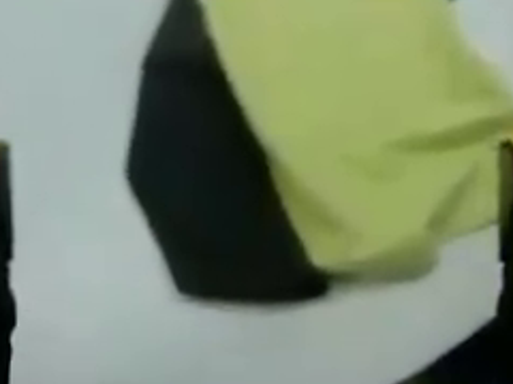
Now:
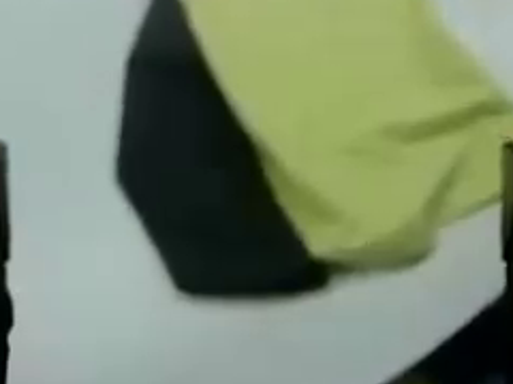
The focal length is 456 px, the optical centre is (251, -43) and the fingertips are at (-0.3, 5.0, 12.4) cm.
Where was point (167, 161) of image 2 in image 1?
[177, 164]
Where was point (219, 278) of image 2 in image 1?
[222, 283]
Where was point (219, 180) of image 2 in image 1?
[226, 185]
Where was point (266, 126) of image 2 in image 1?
[276, 133]
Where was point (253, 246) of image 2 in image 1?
[257, 253]
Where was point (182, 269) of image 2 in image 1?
[186, 274]
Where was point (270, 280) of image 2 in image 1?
[272, 287]
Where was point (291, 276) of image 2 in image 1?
[292, 284]
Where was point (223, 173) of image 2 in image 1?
[230, 179]
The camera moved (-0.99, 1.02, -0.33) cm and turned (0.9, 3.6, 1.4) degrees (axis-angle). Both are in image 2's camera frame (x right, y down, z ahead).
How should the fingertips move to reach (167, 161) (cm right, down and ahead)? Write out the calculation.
Same point in image 1: (177, 164)
Lens distortion: large, but it mostly cancels out here
Corrected for the turn = (177, 164) rotated by (-0.9, -3.6, -1.4) degrees = (152, 177)
Shift in y = 177 - 161 = 16 px
Pixels from centre = 177 - (-43) = 220 px
Depth = (focal length * move down - pixels from centre * move ahead) / shift = (456 * 1.02 - 220 * (-0.33)) / 16 = (465.12 - (-72.6)) / 16 = 537.72 / 16 = 33.6 cm
Right of the camera ≈ -6.7 cm
Down from the camera ≈ 16.4 cm
Offset = (right, down, depth) - fingertips = (-6.7, 16.4, 33.6) - (-0.3, 5.0, 12.4) = (-6.4, 11.4, 21.2) cm
Between the fingers? no
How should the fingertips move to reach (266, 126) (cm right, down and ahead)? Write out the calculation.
Same point in image 1: (276, 133)
Lens distortion: small
Corrected for the turn = (276, 133) rotated by (-0.9, -3.6, -1.4) degrees = (252, 141)
Shift in y = 141 - 126 = 15 px
Pixels from centre = 141 - (-43) = 184 px
Depth = (focal length * move down - pixels from centre * move ahead) / shift = (456 * 1.02 - 184 * (-0.33)) / 15 = (465.12 - (-60.72)) / 15 = 525.84 / 15 = 35.1 cm
Right of the camera ≈ 1.2 cm
Down from the camera ≈ 13.8 cm
Offset = (right, down, depth) - fingertips = (1.2, 13.8, 35.1) - (-0.3, 5.0, 12.4) = (1.5, 8.8, 22.7) cm
Between the fingers? no
